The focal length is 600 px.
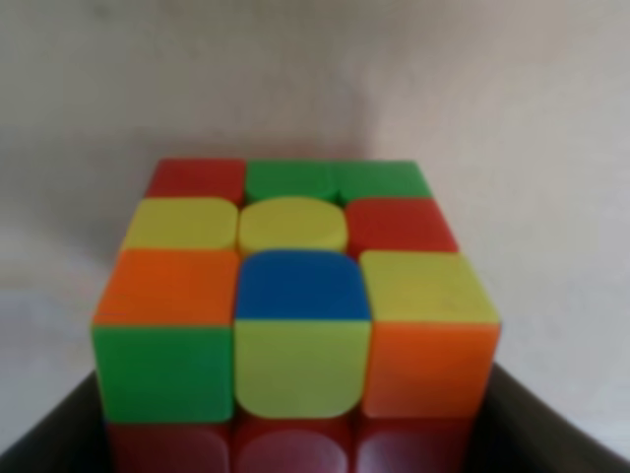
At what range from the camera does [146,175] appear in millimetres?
141

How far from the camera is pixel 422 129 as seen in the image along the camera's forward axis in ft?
0.46

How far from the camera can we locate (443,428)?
0.10 metres

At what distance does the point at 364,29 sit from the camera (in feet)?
0.42

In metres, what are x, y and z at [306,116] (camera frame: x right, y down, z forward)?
(-0.003, -0.030, 0.137)

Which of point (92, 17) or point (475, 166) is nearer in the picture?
point (92, 17)

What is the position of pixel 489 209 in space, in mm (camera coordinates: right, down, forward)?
(43, -10, 153)

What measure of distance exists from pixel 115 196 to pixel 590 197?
116 millimetres

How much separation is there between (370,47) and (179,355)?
0.08 meters

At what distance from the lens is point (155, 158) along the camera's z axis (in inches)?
5.47

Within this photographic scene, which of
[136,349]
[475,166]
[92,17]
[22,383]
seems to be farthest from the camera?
[22,383]

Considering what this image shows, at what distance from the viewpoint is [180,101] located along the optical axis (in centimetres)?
13.3

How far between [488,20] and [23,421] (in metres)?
0.16

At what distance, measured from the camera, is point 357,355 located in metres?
0.09

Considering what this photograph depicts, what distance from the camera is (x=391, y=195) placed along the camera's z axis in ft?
0.38

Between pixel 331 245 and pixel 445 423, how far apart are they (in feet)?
0.11
